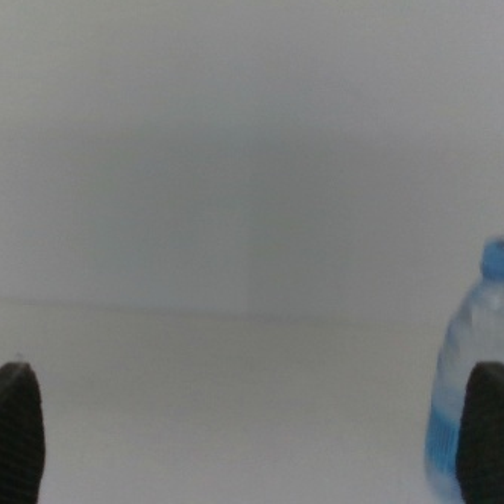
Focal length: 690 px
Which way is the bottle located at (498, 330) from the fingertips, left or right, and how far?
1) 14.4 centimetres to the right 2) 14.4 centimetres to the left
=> 1)
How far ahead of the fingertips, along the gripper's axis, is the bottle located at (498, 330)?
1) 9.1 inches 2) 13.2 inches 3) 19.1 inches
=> 1)
